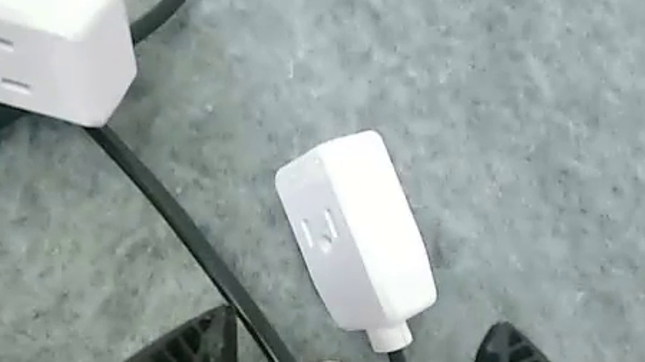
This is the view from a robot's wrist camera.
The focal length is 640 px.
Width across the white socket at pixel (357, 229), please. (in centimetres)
3.2 centimetres.
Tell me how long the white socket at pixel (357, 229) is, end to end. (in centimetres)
5.8 centimetres.
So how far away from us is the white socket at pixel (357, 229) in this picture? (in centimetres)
15.9 centimetres.
